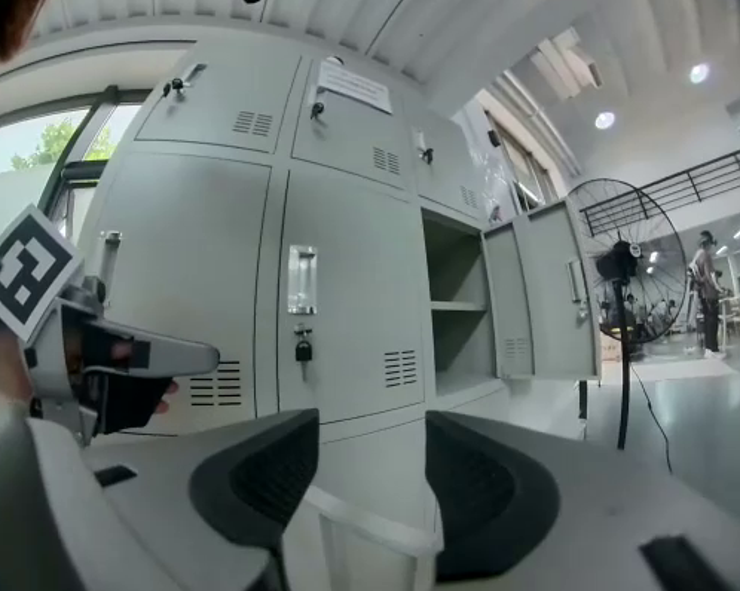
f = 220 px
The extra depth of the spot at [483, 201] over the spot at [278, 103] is 28.2 centimetres.
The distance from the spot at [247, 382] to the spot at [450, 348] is 65.1 centimetres.
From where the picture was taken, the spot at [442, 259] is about 80.1 centimetres away.
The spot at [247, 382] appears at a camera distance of 26.6 centimetres.
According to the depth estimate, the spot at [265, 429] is 7.0 centimetres from the camera.
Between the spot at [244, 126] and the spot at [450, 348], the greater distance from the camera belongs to the spot at [450, 348].
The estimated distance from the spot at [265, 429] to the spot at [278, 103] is 56.1 centimetres.
